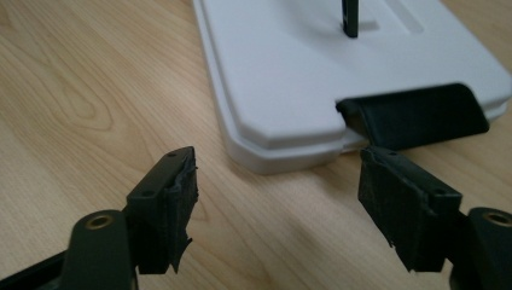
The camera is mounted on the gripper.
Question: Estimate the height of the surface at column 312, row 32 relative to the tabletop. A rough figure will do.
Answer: Around 3 cm

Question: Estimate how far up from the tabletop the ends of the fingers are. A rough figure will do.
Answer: Around 3 cm

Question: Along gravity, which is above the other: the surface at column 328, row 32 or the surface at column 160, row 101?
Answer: The surface at column 328, row 32

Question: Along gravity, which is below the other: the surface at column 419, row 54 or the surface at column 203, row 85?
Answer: The surface at column 203, row 85

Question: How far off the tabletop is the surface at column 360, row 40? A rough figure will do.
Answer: Around 3 cm

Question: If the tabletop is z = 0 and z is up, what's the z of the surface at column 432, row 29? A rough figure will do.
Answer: Around 3 cm

